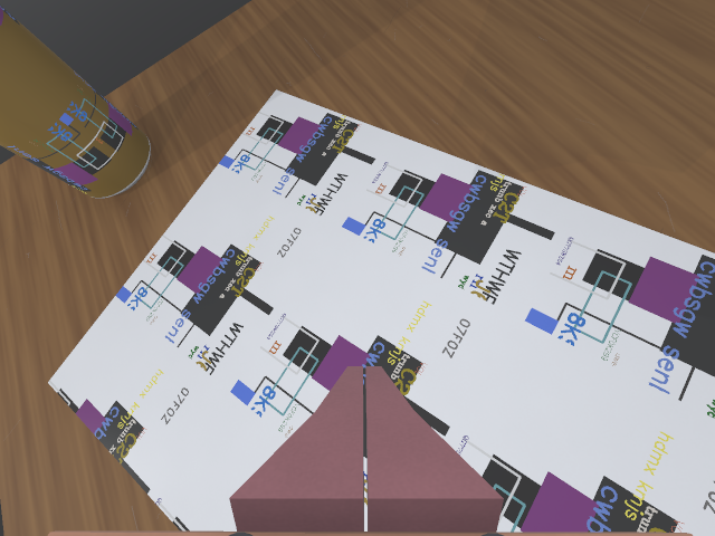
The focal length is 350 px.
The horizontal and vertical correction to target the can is 15 cm to the left and 7 cm up.
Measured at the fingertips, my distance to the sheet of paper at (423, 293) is 7 cm.
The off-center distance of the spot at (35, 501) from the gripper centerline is 15 cm to the left.
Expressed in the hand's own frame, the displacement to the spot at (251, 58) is 8 cm to the left, 10 cm up and 20 cm forward.
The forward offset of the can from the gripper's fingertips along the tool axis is 11 cm.
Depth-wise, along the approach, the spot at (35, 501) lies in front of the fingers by 3 cm.
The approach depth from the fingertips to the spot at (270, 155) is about 14 cm.
